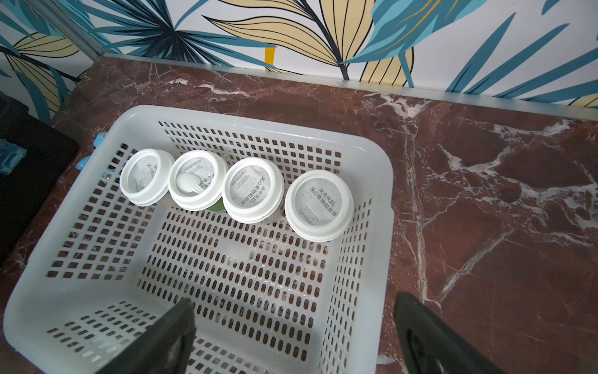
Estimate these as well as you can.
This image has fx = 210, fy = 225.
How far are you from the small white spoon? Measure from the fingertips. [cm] 21.2
